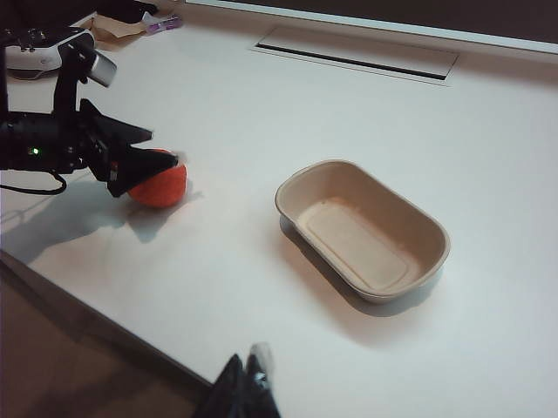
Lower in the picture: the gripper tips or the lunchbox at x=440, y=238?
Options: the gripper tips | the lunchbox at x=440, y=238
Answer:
the gripper tips
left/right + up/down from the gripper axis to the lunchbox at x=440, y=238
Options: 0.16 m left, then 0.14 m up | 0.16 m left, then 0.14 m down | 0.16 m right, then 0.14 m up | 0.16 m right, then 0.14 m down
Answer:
0.16 m right, then 0.14 m down
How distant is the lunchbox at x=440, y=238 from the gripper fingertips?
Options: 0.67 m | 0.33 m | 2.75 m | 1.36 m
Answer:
0.33 m
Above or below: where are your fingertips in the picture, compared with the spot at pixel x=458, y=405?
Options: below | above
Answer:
above
